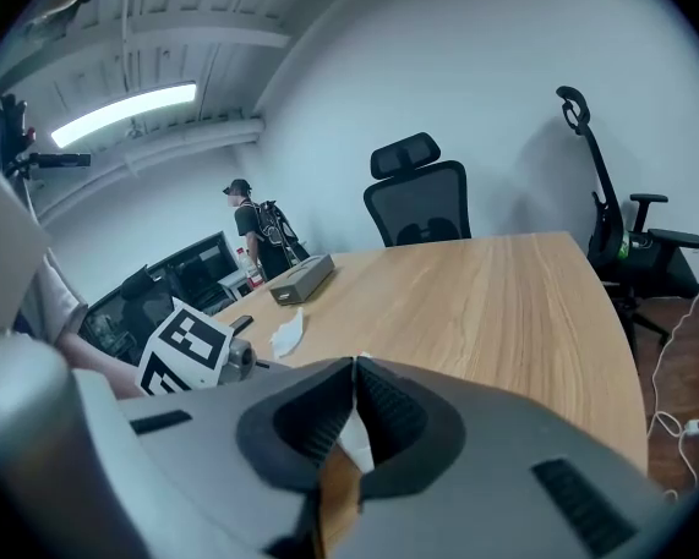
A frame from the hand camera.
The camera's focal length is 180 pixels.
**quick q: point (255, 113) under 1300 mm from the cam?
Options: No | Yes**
No

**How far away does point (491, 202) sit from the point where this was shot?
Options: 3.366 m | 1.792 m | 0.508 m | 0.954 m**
0.954 m

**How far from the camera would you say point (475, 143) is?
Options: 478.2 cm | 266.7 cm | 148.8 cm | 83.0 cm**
83.0 cm

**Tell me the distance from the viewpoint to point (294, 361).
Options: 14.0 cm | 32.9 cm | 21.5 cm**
32.9 cm

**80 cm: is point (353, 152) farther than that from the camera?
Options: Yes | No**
Yes

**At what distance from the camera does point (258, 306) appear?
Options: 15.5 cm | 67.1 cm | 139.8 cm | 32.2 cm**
67.1 cm

